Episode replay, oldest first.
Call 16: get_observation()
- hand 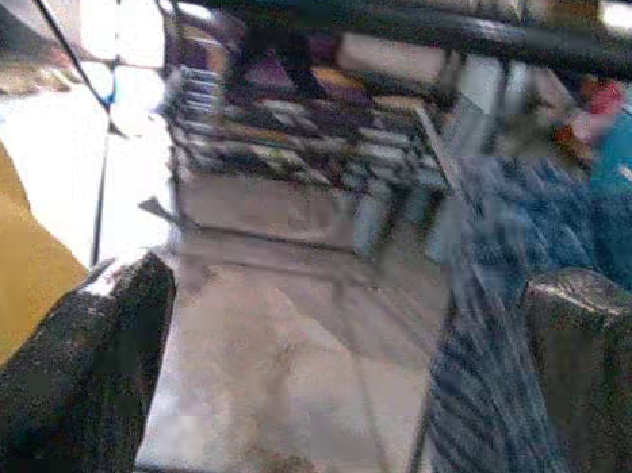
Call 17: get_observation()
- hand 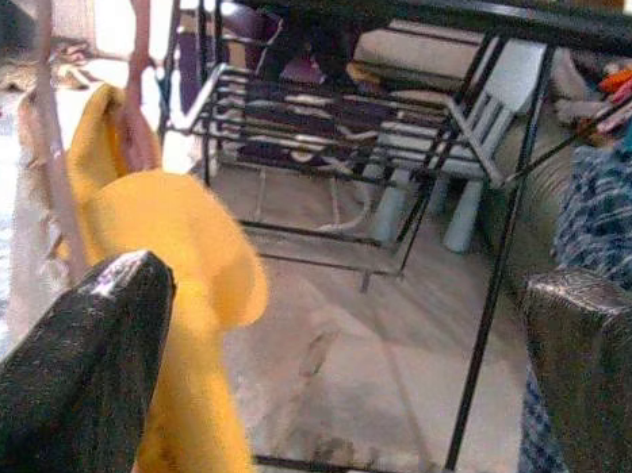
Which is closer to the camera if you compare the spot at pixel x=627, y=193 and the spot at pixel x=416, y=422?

The spot at pixel x=627, y=193

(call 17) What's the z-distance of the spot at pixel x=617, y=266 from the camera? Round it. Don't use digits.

Thirty-six centimetres

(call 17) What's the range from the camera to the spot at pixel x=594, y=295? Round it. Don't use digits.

Nine centimetres

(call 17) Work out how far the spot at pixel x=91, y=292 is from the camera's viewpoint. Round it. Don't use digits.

Eight centimetres

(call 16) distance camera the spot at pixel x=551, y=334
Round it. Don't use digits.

Nine centimetres

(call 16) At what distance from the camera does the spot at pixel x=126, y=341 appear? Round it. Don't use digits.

Seven centimetres

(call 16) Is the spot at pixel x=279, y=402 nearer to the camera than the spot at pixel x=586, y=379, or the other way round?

The spot at pixel x=586, y=379

